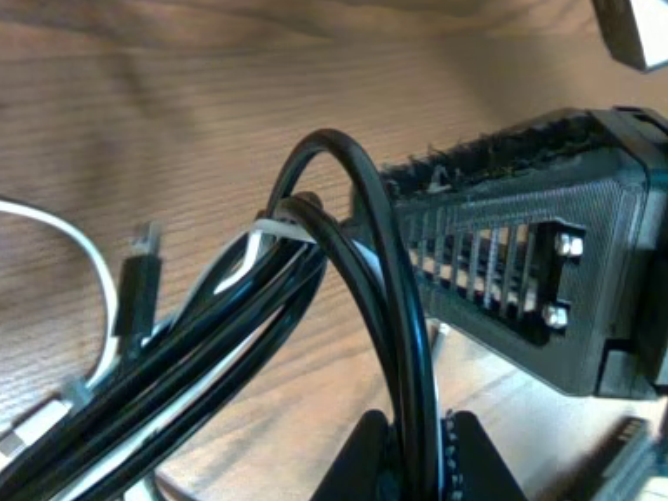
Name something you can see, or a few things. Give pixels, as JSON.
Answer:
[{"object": "white cable", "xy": [65, 227]}, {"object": "small plug", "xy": [145, 256]}, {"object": "black cable", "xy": [395, 249]}]

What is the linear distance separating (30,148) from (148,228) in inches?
2.08

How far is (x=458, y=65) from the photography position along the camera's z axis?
0.384m

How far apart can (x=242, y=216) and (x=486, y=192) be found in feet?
0.580

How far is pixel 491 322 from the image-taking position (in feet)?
0.465

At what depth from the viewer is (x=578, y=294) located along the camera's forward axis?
4.96 inches

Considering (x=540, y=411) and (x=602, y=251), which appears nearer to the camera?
(x=602, y=251)

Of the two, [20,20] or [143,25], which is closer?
[20,20]

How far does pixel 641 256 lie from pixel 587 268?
1.2 centimetres

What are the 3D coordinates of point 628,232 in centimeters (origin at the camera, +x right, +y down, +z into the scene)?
(6.5, -0.4, 11.7)

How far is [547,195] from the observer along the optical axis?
0.119 m

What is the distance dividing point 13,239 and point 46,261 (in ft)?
0.045

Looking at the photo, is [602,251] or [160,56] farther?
[160,56]

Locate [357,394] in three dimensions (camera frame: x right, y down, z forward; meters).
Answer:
(0.015, 0.084, 0.332)

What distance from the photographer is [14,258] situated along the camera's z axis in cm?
23.0

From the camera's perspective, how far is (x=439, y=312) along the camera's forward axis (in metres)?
0.147

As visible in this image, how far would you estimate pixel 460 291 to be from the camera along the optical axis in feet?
0.482

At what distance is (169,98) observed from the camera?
0.264 meters
